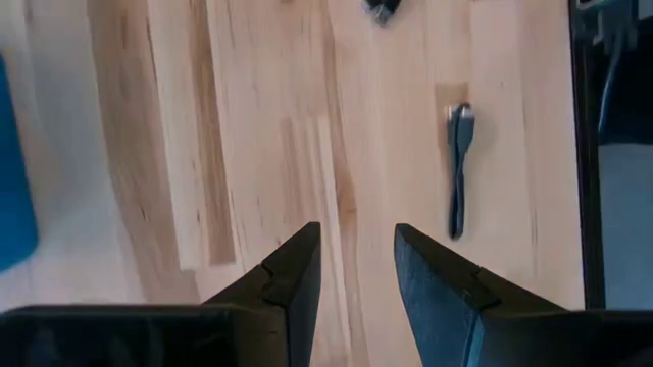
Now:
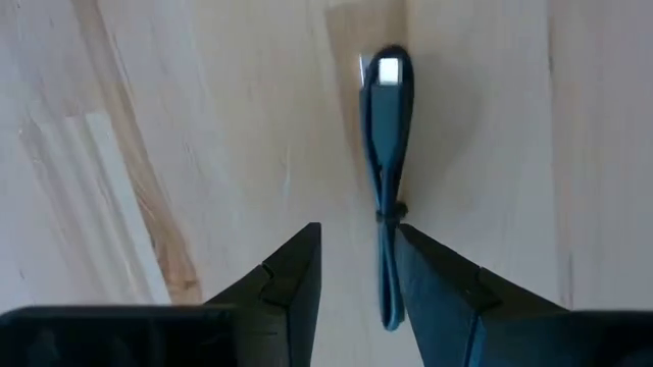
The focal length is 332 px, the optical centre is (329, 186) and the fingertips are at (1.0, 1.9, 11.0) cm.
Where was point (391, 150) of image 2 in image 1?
[465, 146]
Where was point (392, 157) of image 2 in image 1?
[464, 149]
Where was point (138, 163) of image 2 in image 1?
[338, 146]
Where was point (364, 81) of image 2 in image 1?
[452, 117]
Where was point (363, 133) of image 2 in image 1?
[453, 138]
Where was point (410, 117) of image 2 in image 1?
[472, 134]
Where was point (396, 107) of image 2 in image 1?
[469, 127]
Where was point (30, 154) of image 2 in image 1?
[283, 135]
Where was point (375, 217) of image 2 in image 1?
[451, 178]
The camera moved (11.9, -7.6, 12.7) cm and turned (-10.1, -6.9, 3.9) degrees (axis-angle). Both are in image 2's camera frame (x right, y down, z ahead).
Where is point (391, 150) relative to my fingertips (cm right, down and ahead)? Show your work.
Match in image 1: (465, 146)
Lens distortion: small
Without the rotation = (465, 146) rotated by (10.1, 6.9, -3.9) degrees = (516, 68)
Shift in x = 516 - 391 = 125 px
Pixels from centre = 516 - 329 = 187 px
Depth = (focal length * move right - pixels from centre * move ahead) / shift = (332 * 11.9 - 187 * 12.7) / 125 = (3950.8 - 2374.9) / 125 = 1575.9 / 125 = 12.6 cm
Right of the camera = (x - centre x) * depth / focal length = (391 - 329) * 12.6 / 332 = 2.4 cm
Down from the camera = (y - centre y) * depth / focal length = (150 - 186) * 12.6 / 332 = -1.4 cm
From the fingertips = (right, down, depth) - fingertips = (2.4, -1.4, 12.6) - (1.0, 1.9, 11.0) = (1.4, -3.3, 1.6) cm
Between the fingers? no
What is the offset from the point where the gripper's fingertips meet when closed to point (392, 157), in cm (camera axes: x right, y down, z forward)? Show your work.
Match in image 1: (464, 149)
Lens distortion: small
Without the rotation = (464, 149) rotated by (10.1, 6.9, -3.9) degrees = (515, 72)
Shift in x = 515 - 392 = 123 px
Pixels from centre = 515 - 329 = 186 px
Depth = (focal length * move right - pixels from centre * move ahead) / shift = (332 * 11.9 - 186 * 12.7) / 123 = (3950.8 - 2362.2) / 123 = 1588.6 / 123 = 12.9 cm
Right of the camera = (x - centre x) * depth / focal length = (392 - 329) * 12.9 / 332 = 2.4 cm
Down from the camera = (y - centre y) * depth / focal length = (157 - 186) * 12.9 / 332 = -1.1 cm
From the fingertips = (right, down, depth) - fingertips = (2.4, -1.1, 12.9) - (1.0, 1.9, 11.0) = (1.4, -3.0, 1.9) cm
Between the fingers? no
